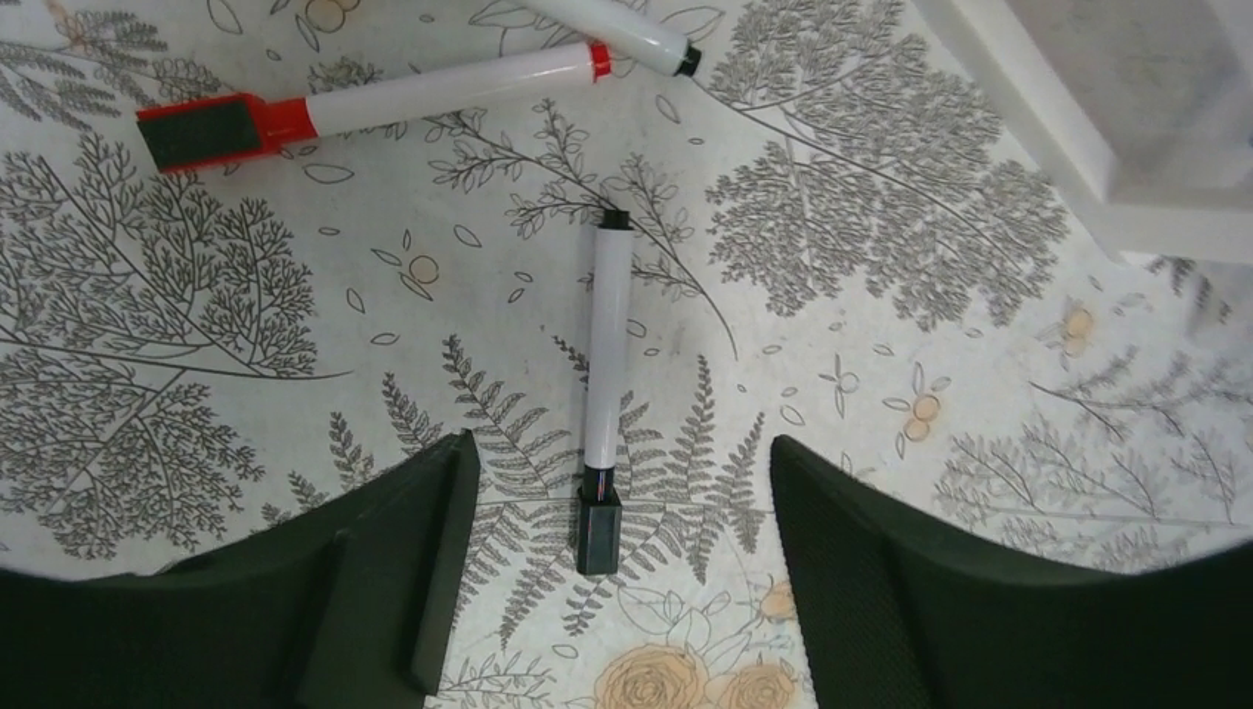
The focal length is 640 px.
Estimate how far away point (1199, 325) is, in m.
0.225
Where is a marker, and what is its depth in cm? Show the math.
Pixel: (228, 129)
Edge pixels: (147, 142), (609, 63)
Size in pixels = √((609 − 147)² + (142 − 63)²) = 469 px
Actual size ≈ 10.4 cm
Distance from the camera = focal length × actual size ÷ size in pixels = 640 × 10.4 ÷ 469 = 14.2 cm
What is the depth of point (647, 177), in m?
0.171
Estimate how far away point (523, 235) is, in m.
0.169
